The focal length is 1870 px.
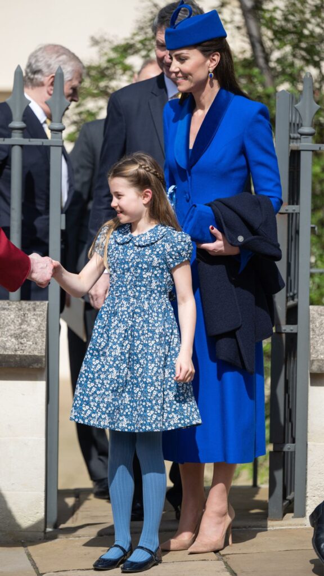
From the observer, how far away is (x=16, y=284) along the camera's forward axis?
6.83 meters

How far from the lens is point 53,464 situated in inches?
311

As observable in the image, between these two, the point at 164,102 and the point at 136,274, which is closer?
the point at 136,274

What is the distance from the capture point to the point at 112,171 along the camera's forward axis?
22.7 feet

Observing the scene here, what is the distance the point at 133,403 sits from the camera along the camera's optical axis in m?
6.68

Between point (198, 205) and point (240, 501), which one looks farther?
point (240, 501)

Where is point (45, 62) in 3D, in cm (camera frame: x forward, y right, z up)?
(905, -56, 109)

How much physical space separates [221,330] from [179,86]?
0.93m

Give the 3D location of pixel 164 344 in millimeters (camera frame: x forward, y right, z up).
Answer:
(6750, 9, -204)

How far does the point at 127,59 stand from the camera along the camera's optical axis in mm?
16922

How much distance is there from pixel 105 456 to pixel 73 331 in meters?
0.75

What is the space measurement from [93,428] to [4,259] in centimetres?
349

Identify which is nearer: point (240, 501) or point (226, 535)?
point (226, 535)

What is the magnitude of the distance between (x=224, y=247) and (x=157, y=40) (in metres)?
1.56

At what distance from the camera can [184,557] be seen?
7.09 meters

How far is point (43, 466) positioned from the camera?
766 cm

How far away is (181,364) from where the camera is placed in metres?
6.62

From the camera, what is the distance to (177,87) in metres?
7.68

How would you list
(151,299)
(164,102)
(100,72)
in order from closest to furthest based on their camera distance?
(151,299), (164,102), (100,72)

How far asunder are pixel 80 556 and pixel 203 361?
900 mm

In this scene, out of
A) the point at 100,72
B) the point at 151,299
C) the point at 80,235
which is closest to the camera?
the point at 151,299

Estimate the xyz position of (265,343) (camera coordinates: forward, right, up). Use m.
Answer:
(13.55, 0.75, -0.40)

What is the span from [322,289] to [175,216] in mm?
6537
